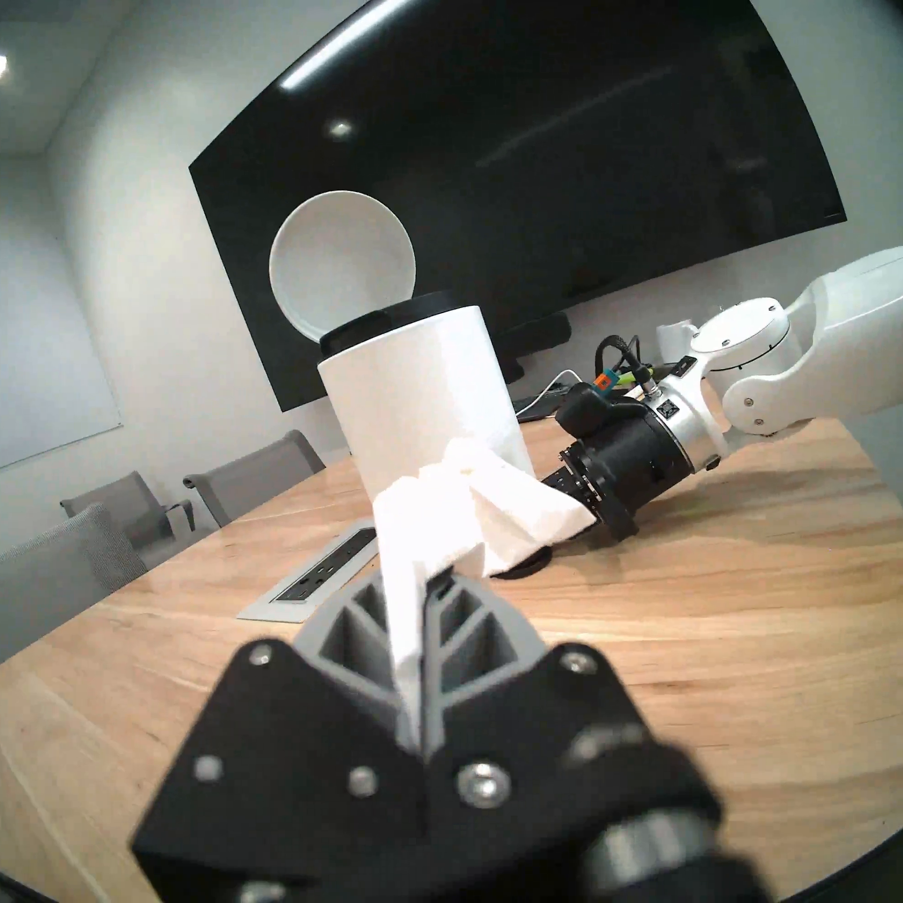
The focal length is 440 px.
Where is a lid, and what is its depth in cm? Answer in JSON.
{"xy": [340, 255], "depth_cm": 50.6}
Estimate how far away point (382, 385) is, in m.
0.370
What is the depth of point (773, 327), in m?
0.286
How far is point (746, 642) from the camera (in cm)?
21.8
